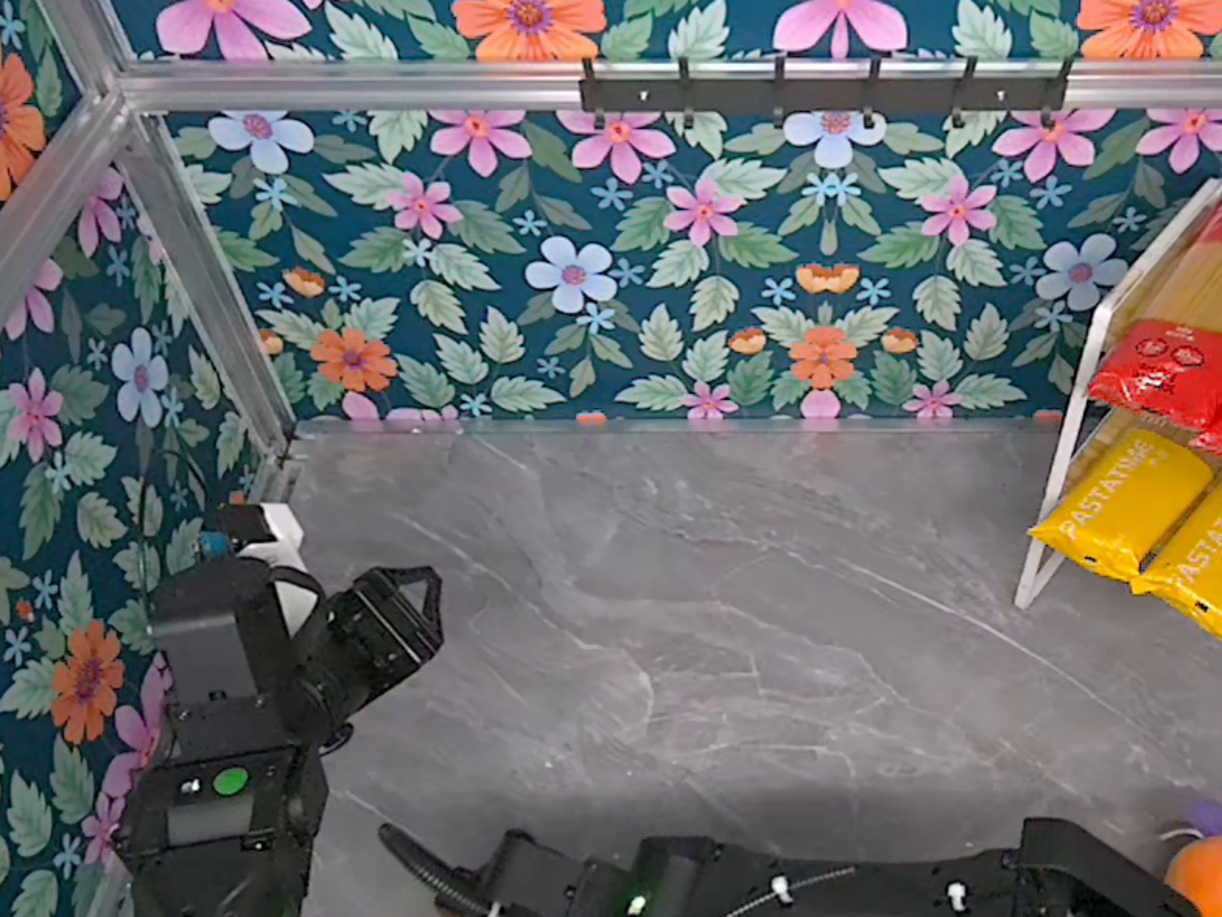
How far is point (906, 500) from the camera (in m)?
1.177
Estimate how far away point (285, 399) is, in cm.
125.3
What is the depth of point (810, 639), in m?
1.066
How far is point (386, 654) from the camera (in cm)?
70.1
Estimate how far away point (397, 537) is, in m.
1.156
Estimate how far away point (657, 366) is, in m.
1.207
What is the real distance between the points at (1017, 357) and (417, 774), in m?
0.723
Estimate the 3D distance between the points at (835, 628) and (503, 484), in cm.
38.6
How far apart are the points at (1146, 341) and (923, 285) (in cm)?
38.4
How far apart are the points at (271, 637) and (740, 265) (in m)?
0.648
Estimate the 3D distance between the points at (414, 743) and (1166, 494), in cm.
67.9
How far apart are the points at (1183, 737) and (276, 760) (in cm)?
75.4
